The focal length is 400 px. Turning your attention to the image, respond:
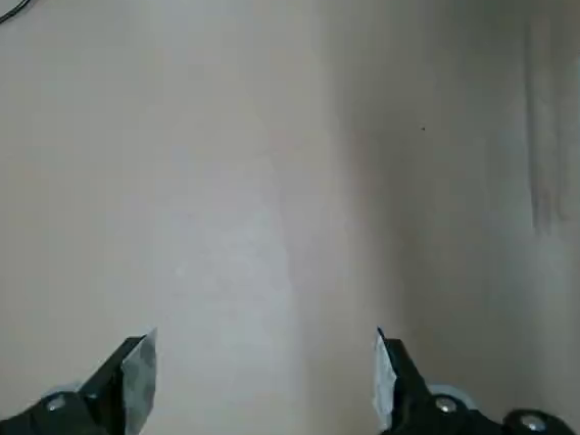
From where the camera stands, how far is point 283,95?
469mm

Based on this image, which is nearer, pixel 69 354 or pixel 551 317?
pixel 551 317

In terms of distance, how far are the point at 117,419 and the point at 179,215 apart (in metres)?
0.399

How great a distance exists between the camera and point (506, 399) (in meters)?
0.503

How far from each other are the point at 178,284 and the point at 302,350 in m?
0.183

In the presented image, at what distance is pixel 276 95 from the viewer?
1.541 feet

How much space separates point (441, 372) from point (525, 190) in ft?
0.814

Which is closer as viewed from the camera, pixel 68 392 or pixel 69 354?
pixel 68 392

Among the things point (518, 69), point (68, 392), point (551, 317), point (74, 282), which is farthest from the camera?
point (74, 282)

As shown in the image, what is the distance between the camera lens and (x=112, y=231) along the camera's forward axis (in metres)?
0.508

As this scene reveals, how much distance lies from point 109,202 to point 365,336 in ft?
1.207

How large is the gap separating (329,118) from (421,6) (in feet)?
0.527

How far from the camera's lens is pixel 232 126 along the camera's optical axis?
0.478 m

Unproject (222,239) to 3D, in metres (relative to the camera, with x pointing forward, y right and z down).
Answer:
(0.500, -0.086, 0.028)

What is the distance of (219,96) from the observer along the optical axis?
47.4 cm

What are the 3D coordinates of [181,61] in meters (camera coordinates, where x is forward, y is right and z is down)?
(0.471, -0.130, -0.186)

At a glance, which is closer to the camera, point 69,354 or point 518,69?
point 518,69

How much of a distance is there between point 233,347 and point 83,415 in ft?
1.462

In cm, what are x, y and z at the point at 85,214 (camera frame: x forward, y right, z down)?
(50.7, -26.4, -0.3)

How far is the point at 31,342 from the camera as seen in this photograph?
54.0cm

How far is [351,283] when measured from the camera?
19.56 inches

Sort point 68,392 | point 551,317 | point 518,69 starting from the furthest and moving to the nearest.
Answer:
1. point 551,317
2. point 518,69
3. point 68,392

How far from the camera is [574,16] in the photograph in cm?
43.6
